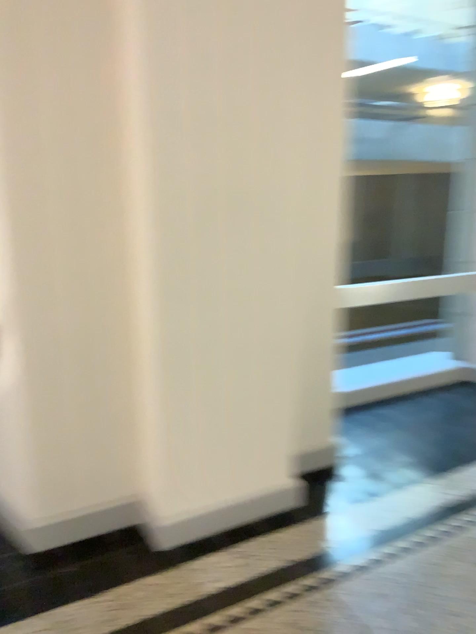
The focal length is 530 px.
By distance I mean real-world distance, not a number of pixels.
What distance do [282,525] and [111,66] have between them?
208cm

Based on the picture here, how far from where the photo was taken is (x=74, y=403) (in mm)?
2238

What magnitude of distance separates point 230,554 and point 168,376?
2.60 ft

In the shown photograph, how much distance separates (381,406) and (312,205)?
1733mm

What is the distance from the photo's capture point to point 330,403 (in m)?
3.12

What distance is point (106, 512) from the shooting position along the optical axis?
7.79ft

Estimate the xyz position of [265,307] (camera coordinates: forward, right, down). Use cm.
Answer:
(231, 11, -4)

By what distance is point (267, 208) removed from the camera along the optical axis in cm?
222

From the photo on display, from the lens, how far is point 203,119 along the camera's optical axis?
2.01m

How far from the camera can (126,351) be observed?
7.58ft

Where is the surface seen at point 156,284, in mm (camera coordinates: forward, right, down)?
(2051, -321, -118)

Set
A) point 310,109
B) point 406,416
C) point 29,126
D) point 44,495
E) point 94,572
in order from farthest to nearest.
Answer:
1. point 406,416
2. point 310,109
3. point 44,495
4. point 94,572
5. point 29,126

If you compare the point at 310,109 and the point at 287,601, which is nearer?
the point at 287,601

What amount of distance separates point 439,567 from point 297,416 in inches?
37.9

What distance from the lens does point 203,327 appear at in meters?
2.19

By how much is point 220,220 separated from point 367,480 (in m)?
1.58

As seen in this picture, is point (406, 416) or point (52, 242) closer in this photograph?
point (52, 242)

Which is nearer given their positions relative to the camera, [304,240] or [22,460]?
[22,460]

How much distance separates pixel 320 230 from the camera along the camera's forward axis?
8.92 ft

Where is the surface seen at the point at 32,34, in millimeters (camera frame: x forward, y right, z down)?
(1894, -740, -1004)

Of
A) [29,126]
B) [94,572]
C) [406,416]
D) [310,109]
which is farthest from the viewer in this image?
[406,416]

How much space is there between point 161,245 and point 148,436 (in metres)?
0.79

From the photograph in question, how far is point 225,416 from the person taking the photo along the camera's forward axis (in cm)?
233
